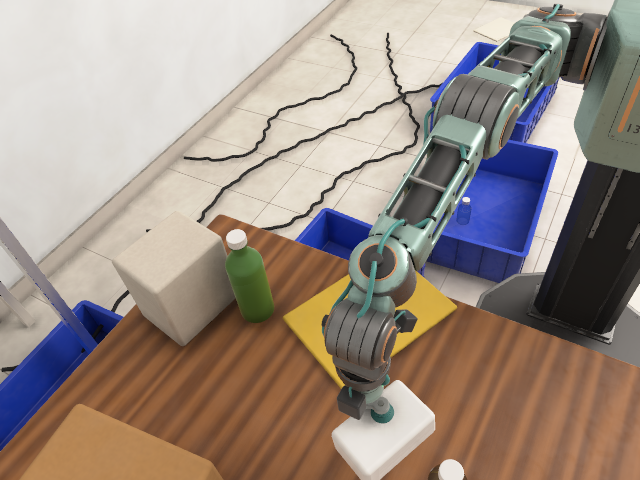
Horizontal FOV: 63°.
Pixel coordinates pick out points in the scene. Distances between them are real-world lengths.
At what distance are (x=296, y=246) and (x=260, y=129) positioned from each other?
1.861 meters

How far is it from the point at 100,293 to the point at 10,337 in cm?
37.0

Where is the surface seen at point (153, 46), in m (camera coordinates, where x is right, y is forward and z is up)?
(-0.768, 2.406, 0.892)

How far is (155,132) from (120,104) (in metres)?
0.268

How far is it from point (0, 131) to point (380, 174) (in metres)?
1.601

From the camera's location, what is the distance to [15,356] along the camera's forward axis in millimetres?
2022

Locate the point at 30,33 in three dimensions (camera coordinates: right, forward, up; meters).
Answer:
(-1.048, 1.888, 0.747)

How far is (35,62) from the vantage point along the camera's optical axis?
6.360ft

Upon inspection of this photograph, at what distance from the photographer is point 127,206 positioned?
2.553m

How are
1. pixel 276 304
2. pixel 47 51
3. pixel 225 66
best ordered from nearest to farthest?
pixel 276 304 < pixel 47 51 < pixel 225 66

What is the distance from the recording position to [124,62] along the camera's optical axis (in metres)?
2.292

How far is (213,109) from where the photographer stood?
114.22 inches

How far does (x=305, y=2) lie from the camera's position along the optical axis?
3401mm

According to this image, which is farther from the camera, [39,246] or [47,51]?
[39,246]

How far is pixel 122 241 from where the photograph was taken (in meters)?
2.394

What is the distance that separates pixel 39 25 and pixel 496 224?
195.8 cm

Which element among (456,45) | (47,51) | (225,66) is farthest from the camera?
(456,45)

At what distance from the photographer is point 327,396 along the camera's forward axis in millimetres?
914

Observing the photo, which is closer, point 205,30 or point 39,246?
point 39,246

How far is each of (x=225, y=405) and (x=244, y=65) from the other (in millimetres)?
2513

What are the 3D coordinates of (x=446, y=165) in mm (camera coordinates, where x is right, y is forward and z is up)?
(158, 651, 93)

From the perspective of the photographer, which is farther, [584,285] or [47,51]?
[47,51]

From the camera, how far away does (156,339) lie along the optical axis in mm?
1024
